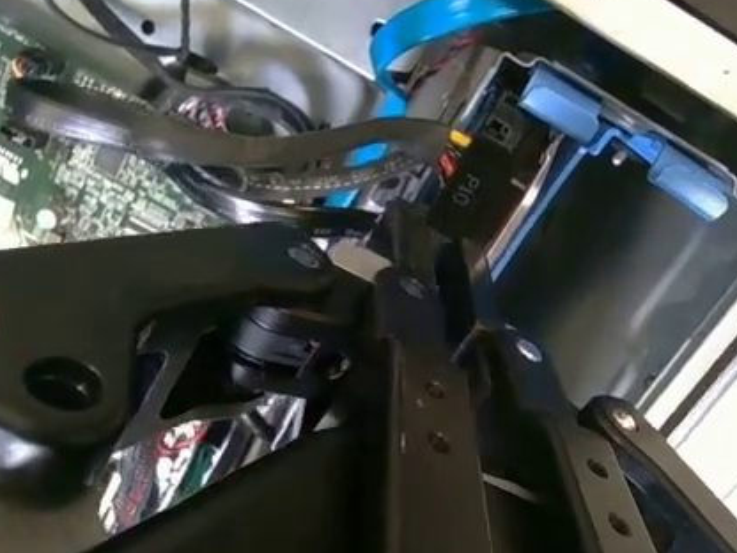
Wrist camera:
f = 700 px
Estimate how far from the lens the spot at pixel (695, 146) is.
Close to 0.145 meters.
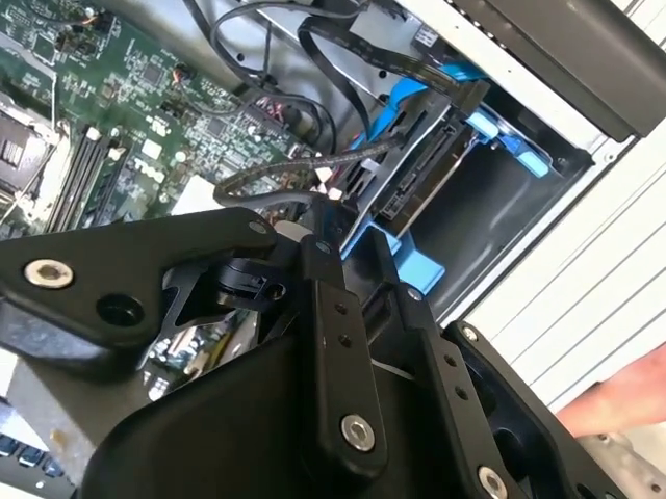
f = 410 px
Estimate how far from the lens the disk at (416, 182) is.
Close to 0.211 meters.
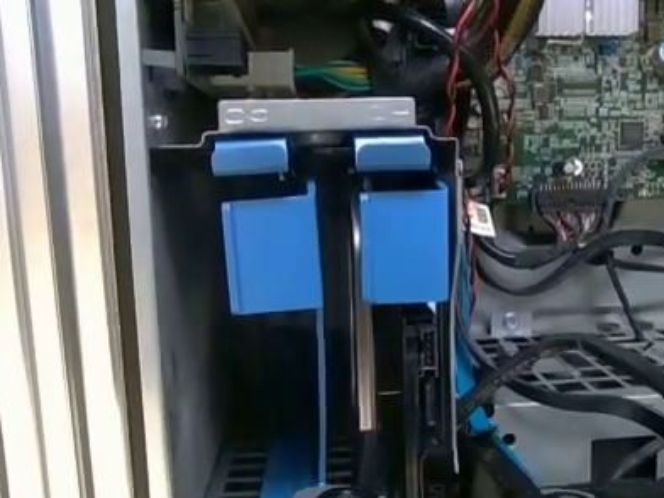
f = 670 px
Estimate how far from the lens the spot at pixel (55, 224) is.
Close to 0.295 meters.
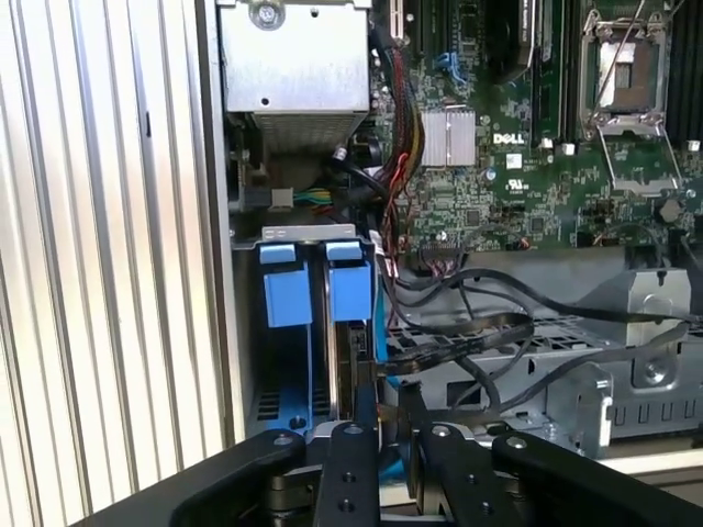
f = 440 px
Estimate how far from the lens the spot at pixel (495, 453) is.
Close to 0.099 meters.
